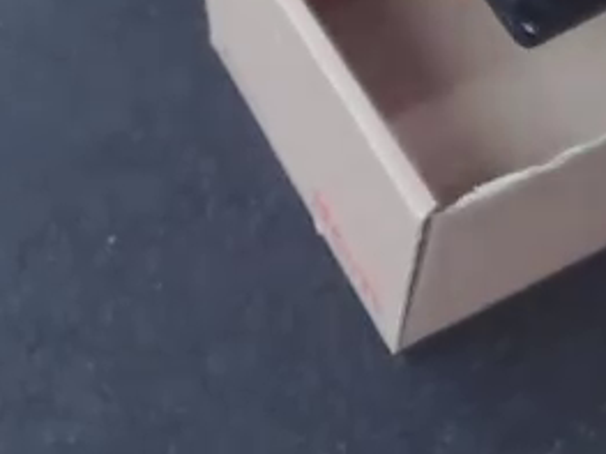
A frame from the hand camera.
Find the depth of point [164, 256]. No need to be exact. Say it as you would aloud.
Three hundred ninety-one millimetres

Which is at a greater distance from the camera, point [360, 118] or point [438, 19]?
Point [438, 19]

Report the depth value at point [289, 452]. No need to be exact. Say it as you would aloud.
Three hundred sixty-three millimetres

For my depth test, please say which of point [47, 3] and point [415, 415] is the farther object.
Point [47, 3]

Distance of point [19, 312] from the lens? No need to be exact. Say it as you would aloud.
Three hundred eighty-one millimetres

